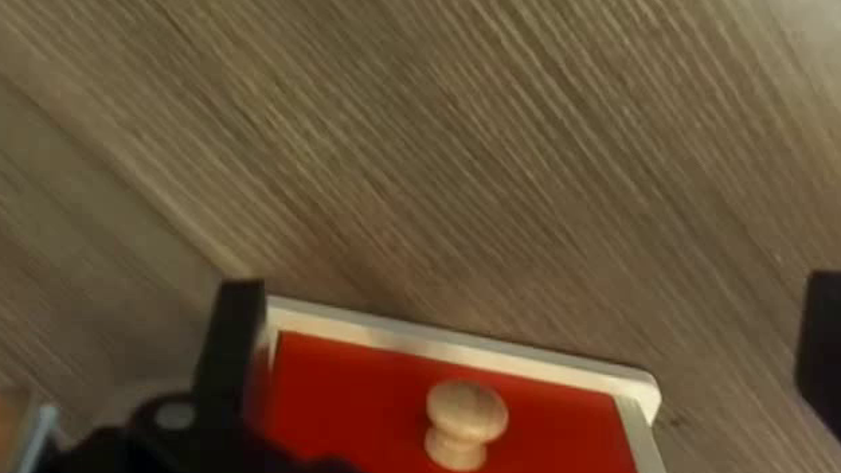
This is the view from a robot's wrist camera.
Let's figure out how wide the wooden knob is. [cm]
2.1 centimeters.
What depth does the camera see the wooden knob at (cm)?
28.9 centimeters.
